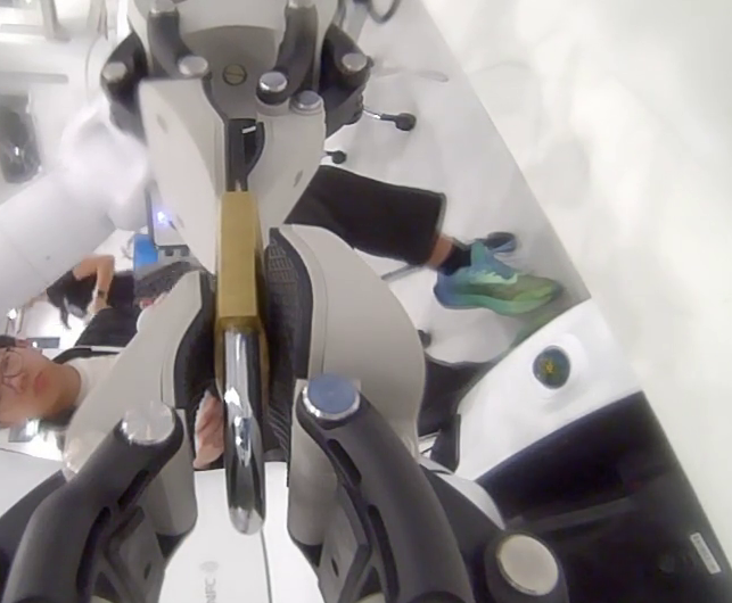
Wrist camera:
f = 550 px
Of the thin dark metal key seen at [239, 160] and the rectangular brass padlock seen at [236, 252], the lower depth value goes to the rectangular brass padlock.
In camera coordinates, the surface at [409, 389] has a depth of 96 millimetres.
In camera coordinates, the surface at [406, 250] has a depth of 1223 millimetres.
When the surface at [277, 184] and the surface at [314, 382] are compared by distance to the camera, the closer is the surface at [314, 382].
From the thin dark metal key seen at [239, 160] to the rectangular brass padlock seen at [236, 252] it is 40 millimetres.
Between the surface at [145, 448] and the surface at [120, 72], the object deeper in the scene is the surface at [120, 72].
